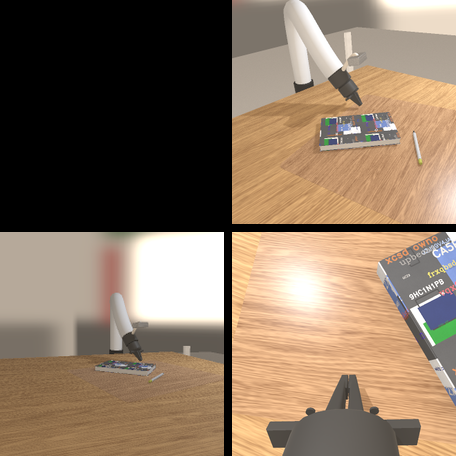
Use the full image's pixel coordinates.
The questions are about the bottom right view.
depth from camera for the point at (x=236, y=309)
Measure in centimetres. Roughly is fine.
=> Its depth is about 19 cm.
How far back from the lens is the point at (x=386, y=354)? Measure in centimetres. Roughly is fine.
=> It's roughly 17 cm from the lens.
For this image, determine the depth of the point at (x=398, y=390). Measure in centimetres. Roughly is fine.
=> It's roughly 16 cm from the lens.
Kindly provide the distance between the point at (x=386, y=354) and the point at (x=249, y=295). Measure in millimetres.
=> Around 149 mm, point to point.
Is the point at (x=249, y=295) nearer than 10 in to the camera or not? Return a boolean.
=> true
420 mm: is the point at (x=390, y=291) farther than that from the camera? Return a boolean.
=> false
